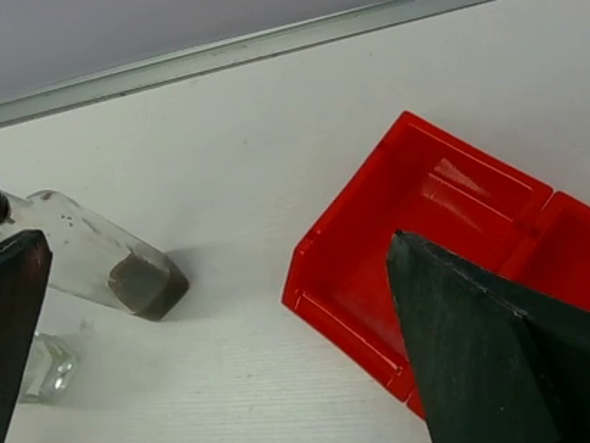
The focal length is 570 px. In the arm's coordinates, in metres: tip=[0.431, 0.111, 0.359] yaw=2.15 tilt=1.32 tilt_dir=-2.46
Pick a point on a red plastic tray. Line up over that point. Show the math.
Red plastic tray: pixel (425, 183)
Where the gripper would land: (373, 363)
Gap right in the image ≈ 0.056 m
Gap up in the image ≈ 0.144 m
Image right, in the arm's axes = (cos(yaw), sin(yaw)) = (cos(2.15), sin(2.15)) = (-0.547, 0.837)
Image up, in the arm's axes = (-sin(yaw), cos(yaw)) = (-0.837, -0.547)
Move = gap right × image right + gap up × image up = 0.056 × (-0.547, 0.837) + 0.144 × (-0.837, -0.547) = (-0.151, -0.032) m
Target = tip + move = (0.431, 0.111) + (-0.151, -0.032) = (0.280, 0.079) m
Length of the move = √((-0.151)² + (-0.032)²) = 0.154 m
Already lined up (within 0.02 m)? 0.154 ≥ 0.02, so no
